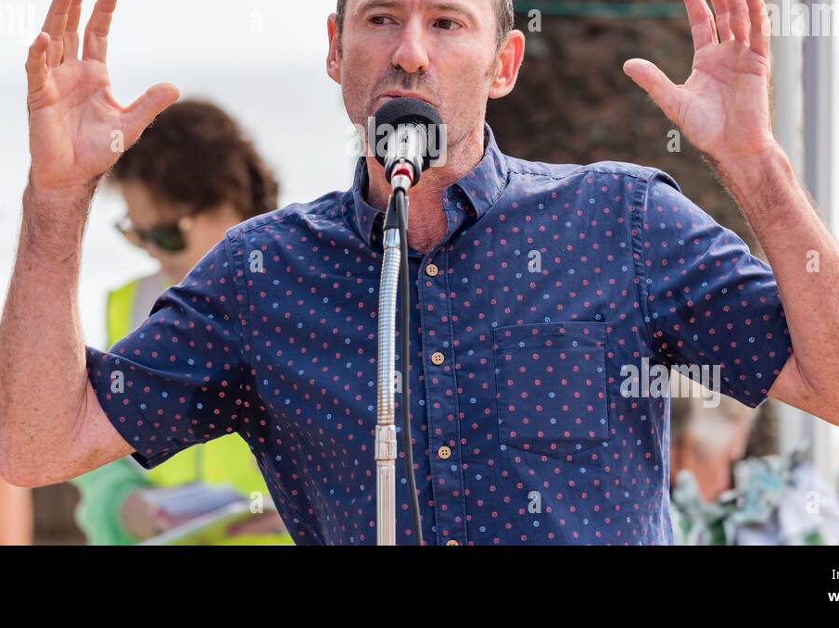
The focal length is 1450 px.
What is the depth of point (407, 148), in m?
1.937
